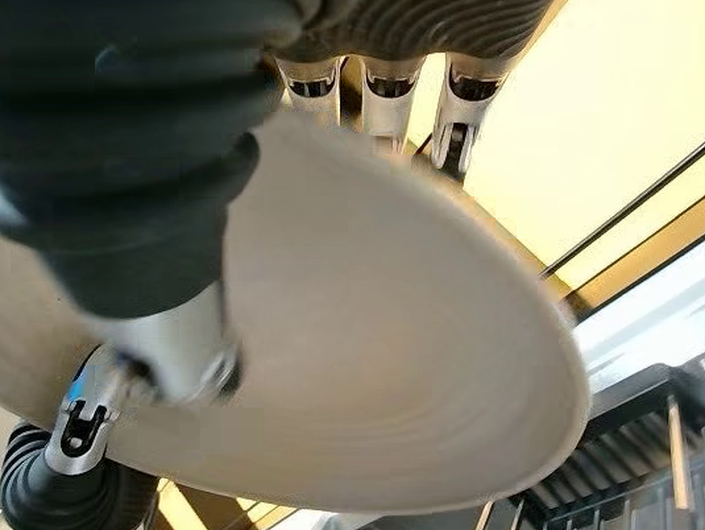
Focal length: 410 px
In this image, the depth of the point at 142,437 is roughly 0.216 m.
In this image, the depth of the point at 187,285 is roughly 0.082 m.
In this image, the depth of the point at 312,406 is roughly 0.202 m.
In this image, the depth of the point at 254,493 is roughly 0.227 m.
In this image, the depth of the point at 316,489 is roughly 0.219 m.
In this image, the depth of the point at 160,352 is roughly 0.096 m.
